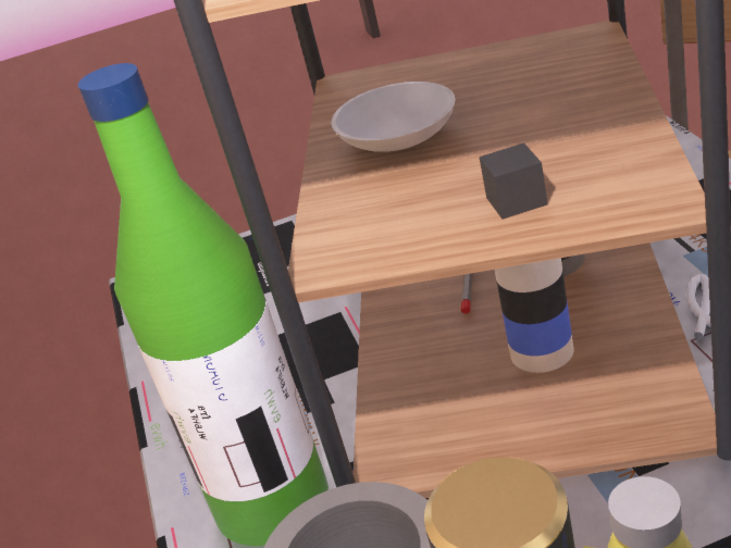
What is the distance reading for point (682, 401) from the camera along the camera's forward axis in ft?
2.171

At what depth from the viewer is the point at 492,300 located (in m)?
0.797

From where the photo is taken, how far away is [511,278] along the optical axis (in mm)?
677

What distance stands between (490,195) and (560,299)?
130 mm

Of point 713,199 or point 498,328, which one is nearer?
point 713,199

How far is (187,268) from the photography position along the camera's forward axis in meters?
0.548

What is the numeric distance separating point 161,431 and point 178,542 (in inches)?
4.55

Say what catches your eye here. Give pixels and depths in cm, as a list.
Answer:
- bottle (202, 325): 55.9 cm
- bowl (394, 115): 71.4 cm

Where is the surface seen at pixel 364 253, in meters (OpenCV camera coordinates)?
(0.000, -0.011, 0.585)

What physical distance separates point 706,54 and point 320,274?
23.2cm

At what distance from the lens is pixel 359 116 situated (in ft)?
2.335

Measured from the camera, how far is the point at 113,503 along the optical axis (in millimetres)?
2130

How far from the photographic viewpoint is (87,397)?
2.453m

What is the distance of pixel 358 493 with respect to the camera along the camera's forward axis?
60.2 centimetres

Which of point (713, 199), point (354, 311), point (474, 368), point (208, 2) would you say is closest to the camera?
point (208, 2)

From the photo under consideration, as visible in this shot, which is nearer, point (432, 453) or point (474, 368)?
point (432, 453)

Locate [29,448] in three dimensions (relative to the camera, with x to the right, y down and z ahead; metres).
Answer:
(-0.743, 0.387, 2.342)

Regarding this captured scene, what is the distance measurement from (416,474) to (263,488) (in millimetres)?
100
